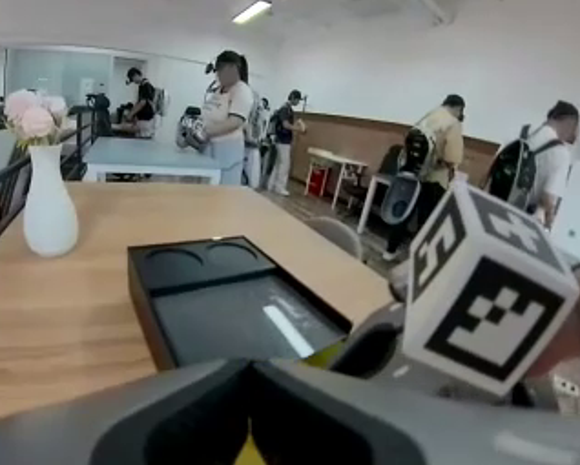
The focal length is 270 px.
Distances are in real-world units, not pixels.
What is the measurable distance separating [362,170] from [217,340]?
418.9 cm

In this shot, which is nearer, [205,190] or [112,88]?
[205,190]

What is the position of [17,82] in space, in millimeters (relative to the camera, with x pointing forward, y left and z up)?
(3593, 5596, 3202)

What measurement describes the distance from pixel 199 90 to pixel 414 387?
621.3 cm

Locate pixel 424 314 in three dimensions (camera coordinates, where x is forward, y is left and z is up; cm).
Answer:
(12.2, -6.2, -3.7)

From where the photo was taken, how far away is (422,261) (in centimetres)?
15.4

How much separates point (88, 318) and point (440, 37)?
432.2cm

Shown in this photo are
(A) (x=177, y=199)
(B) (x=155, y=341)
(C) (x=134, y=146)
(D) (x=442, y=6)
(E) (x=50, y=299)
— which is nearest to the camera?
(B) (x=155, y=341)

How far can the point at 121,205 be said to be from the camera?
69.4 centimetres

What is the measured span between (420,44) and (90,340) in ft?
14.465

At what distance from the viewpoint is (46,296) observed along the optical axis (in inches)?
12.13

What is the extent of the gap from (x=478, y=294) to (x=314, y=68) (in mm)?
5568

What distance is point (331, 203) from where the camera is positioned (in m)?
4.459

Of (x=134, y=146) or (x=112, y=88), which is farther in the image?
(x=112, y=88)

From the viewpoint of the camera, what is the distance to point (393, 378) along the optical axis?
158 mm

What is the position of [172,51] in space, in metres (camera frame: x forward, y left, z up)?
(4.555, 2.250, 3.667)

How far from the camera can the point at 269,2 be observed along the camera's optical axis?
10.983ft

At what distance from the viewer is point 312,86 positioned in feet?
15.794

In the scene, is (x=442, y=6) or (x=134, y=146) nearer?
(x=134, y=146)

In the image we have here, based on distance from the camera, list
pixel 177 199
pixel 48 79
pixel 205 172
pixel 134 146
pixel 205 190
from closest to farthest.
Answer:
pixel 177 199 → pixel 205 190 → pixel 205 172 → pixel 134 146 → pixel 48 79

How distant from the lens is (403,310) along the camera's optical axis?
0.655 ft

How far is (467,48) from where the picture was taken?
8.845ft

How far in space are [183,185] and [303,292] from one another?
32.72 inches
